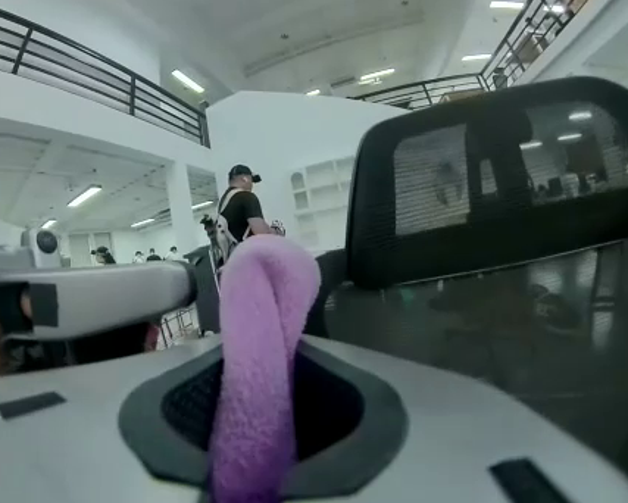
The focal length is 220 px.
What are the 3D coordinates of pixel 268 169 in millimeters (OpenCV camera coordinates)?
(-612, -1124, 2879)

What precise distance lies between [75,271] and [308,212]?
2838mm

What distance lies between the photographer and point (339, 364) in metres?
0.080

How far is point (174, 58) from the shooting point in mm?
2629

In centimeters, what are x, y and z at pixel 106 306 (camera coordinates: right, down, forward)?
(-9.0, 2.8, 7.3)

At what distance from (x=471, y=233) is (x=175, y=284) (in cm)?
23.1

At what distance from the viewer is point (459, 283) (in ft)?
0.676

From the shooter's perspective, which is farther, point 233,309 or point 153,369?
point 233,309

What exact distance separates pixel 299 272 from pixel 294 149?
3048mm

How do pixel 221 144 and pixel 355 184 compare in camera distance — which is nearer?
pixel 355 184

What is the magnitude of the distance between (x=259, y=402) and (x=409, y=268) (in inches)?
6.91

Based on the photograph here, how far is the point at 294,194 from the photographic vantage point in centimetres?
286.8

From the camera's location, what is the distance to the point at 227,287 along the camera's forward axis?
8.8 cm

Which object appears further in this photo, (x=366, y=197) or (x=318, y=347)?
(x=366, y=197)

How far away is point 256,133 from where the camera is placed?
2.860 m

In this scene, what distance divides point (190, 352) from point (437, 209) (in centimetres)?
20.6

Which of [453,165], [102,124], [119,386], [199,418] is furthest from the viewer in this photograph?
[102,124]

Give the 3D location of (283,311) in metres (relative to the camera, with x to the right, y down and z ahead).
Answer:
(-0.013, 0.025, 0.093)

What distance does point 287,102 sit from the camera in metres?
2.774

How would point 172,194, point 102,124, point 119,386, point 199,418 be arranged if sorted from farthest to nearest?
point 172,194, point 102,124, point 199,418, point 119,386

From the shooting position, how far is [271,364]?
0.082 metres

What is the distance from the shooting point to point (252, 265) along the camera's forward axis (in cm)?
9.0

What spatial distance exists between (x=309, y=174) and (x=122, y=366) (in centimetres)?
294.6
